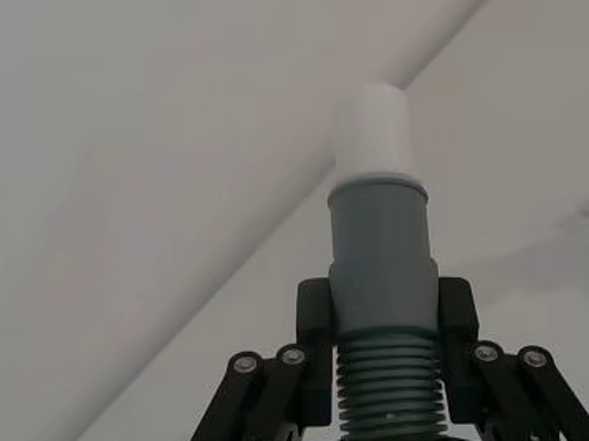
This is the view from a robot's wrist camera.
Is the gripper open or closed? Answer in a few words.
Closed on a grey hose end

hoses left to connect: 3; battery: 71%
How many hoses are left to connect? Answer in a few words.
3 hoses

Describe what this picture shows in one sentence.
A black robot gripper holds a grey ribbed hose by its smooth end piece, which meets a short white tube in front of a plain pale surface.

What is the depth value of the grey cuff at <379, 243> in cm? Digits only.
14.6

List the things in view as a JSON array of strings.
["black gripper fingers", "grey ribbed hose", "smooth grey hose end", "white tube", "pale wall or ceiling surface"]

